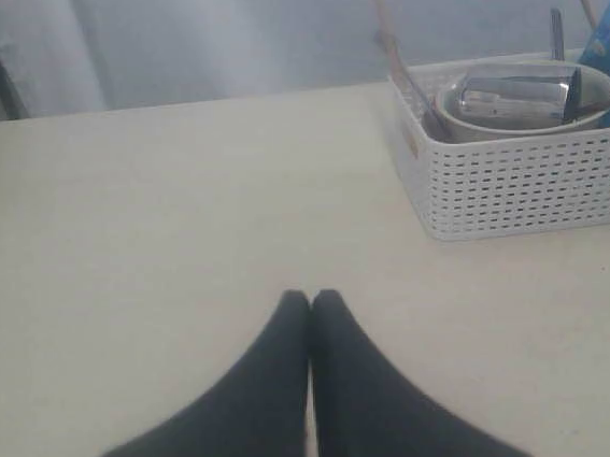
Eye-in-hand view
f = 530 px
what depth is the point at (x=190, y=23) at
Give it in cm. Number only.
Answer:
68.9
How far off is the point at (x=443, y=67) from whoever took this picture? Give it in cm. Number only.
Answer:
47.9
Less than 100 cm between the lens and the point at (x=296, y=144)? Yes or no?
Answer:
Yes.
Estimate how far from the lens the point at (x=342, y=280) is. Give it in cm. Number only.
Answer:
39.2
